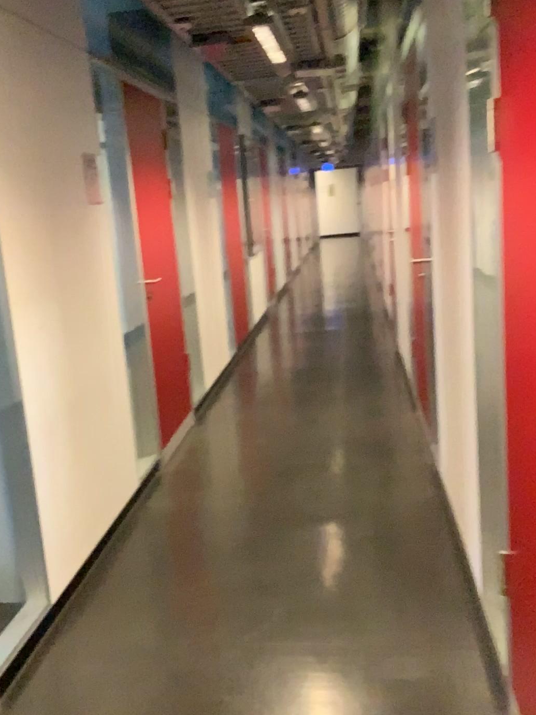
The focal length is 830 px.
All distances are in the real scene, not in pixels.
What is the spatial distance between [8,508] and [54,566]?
30cm

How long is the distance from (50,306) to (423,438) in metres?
2.51

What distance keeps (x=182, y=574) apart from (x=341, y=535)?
2.36 feet

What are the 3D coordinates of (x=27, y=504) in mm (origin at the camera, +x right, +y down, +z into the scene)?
(-840, 512, 2862)

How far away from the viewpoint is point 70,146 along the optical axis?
135 inches

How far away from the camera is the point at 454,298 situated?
305 centimetres

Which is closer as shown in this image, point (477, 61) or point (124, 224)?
point (477, 61)

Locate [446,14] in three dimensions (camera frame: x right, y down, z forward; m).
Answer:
(0.60, -1.16, 2.85)

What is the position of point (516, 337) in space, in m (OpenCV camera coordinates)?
(0.56, -0.05, 1.91)

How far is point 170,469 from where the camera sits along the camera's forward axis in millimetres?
4634

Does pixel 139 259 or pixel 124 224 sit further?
pixel 139 259

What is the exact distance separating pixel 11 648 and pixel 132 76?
298cm

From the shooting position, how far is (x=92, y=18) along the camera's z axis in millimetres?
3723

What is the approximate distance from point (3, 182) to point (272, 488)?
2135 mm

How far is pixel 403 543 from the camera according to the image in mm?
3444

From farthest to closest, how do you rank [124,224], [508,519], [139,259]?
1. [139,259]
2. [124,224]
3. [508,519]

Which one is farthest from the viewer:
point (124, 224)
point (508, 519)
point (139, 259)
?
point (139, 259)

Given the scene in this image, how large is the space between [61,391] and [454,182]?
1.64 m

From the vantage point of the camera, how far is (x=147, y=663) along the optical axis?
2.66 metres

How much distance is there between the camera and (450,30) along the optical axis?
280 centimetres

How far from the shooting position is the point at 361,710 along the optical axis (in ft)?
7.70

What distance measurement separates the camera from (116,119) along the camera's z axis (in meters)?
4.06

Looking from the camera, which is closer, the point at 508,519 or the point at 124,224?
the point at 508,519
